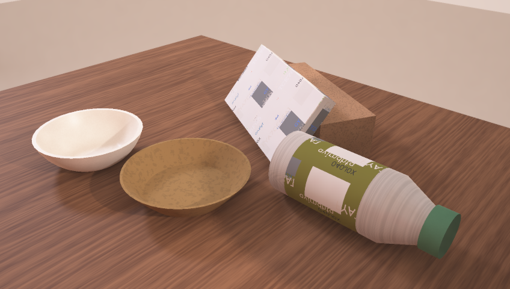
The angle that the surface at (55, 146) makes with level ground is 50 degrees.
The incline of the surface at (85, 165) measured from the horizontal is 57 degrees.
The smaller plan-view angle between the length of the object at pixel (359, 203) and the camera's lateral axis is 43 degrees.
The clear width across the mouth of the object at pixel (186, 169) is 9.4 centimetres.
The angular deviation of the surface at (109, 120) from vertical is 30 degrees.
